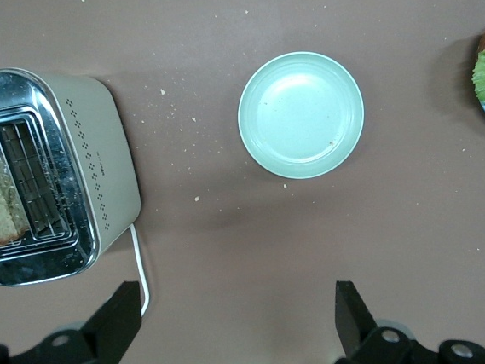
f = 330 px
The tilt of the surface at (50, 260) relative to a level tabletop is 2°.
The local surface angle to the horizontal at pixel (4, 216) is 86°.
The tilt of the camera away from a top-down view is 15°.
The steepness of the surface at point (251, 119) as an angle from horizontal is 27°.
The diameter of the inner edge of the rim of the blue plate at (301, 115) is 7.3 in.
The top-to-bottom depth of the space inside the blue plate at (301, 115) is 0.6 in.
